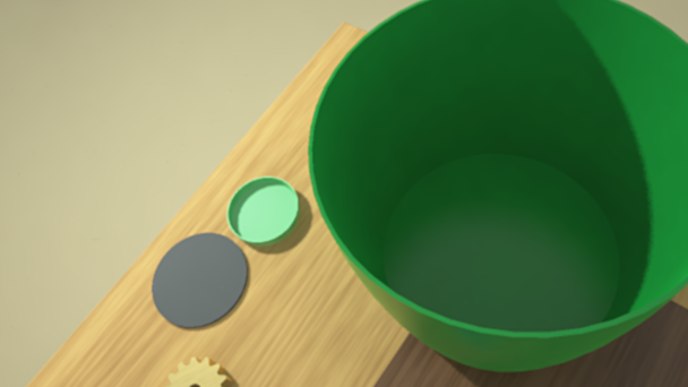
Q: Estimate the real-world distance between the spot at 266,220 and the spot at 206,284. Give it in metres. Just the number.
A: 0.084
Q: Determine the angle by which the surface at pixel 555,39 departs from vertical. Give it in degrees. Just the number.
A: 4
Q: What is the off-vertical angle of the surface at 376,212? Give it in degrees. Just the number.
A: 10
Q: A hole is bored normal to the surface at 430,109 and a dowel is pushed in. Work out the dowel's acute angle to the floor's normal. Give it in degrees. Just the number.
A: 82
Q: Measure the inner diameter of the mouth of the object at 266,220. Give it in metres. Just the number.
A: 0.070
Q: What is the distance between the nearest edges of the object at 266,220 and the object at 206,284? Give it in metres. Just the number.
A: 0.006
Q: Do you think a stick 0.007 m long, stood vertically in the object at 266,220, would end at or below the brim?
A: yes
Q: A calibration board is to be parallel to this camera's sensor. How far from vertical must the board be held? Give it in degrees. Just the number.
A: 60
